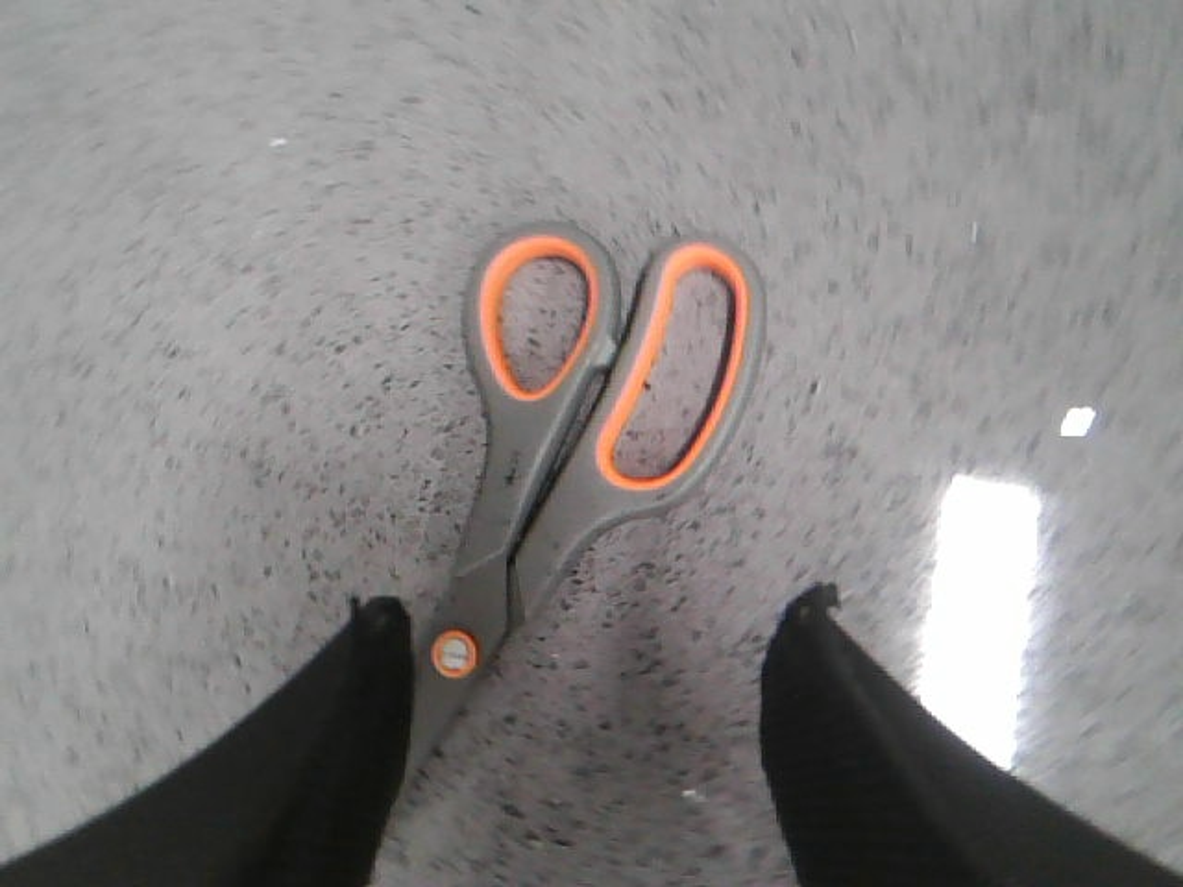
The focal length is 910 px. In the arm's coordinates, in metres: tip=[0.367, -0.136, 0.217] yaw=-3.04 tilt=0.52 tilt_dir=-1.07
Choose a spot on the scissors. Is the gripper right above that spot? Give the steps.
Scissors: at (551, 490)
Spot straight below the gripper: (673, 597)
Error right in the image ≈ -0.030 m
Error up in the image ≈ 0.025 m
Image right, in the arm's axes = (cos(yaw), sin(yaw)) = (cos(-3.04), sin(-3.04)) = (-0.995, -0.101)
Image up, in the arm's axes = (-sin(yaw), cos(yaw)) = (0.101, -0.995)
Move = error right × image right + error up × image up = -0.030 × (-0.995, -0.101) + 0.025 × (0.101, -0.995) = (0.032, -0.022) m
Target = tip + move = (0.367, -0.136) + (0.032, -0.022) = (0.399, -0.158) m
Length of the move = √(0.032² + (-0.022)²) = 0.039 m
Lined up (within 0.02 m)? 0.039 ≥ 0.02, so no
